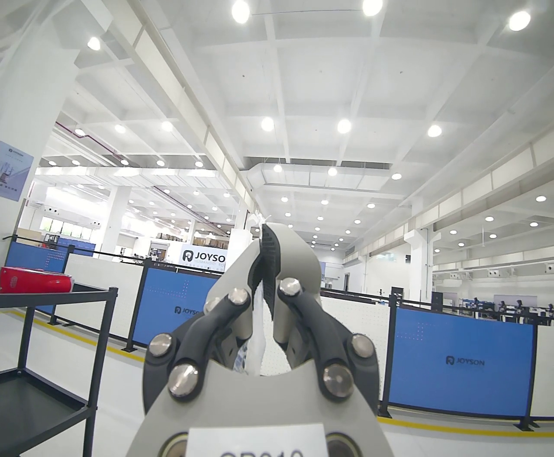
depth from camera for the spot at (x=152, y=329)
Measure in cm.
241.6 centimeters
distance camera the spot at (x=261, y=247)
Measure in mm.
113 millimeters
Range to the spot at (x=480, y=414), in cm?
169.1 centimeters
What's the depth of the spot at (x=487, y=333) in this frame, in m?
1.848 meters
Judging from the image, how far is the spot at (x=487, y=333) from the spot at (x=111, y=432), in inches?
128.8 inches
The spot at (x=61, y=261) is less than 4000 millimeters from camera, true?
yes
